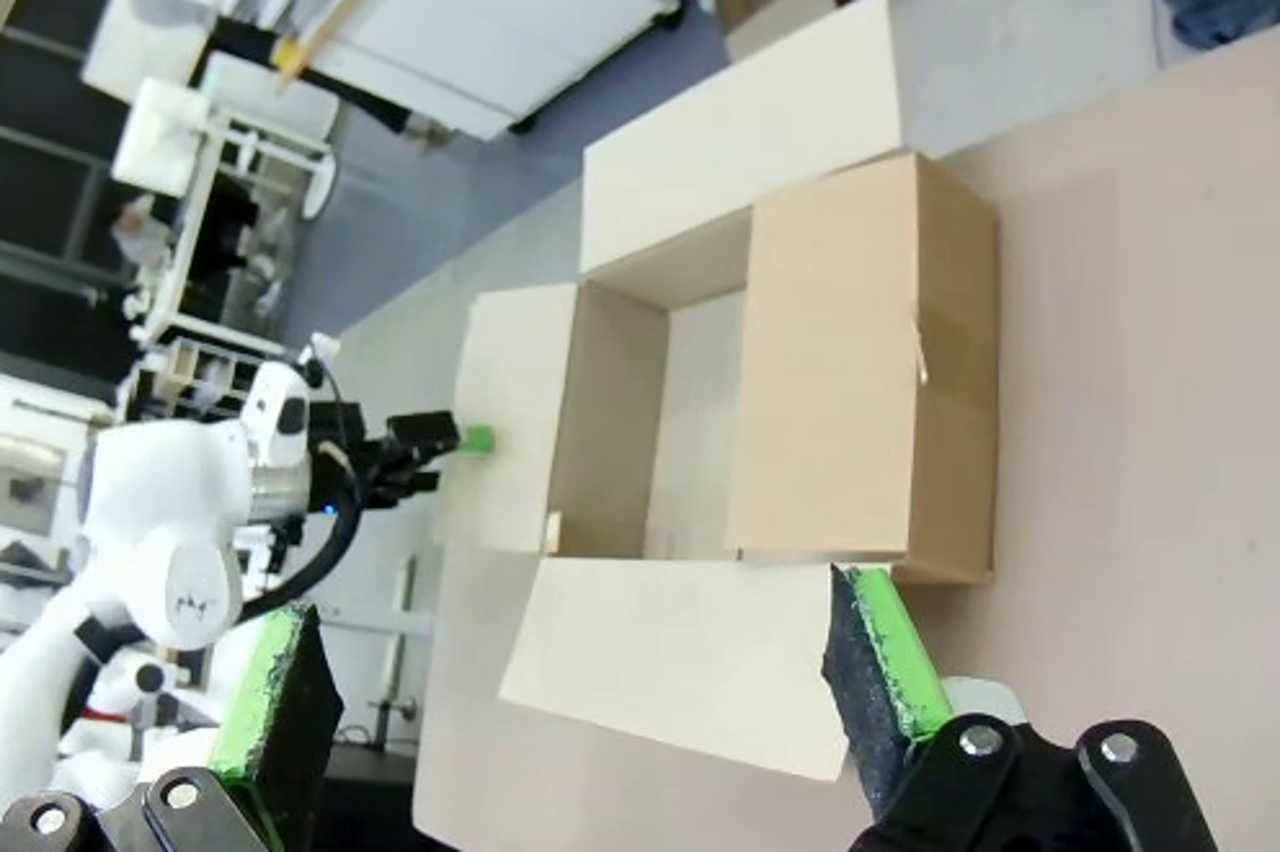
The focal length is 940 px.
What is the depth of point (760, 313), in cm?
60.0
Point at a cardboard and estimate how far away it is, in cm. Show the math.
Pixel: (687, 657)
Endpoints: (667, 741), (710, 563)
Size in the image = √((710 - 667)² + (741 - 563)²) = 183 px
Real size ≈ 12.1 cm
Distance = focal length × real size / size in the image = 940 × 12.1 / 183 = 62.2 cm
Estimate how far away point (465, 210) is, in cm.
336.1
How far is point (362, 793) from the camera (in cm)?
184.1
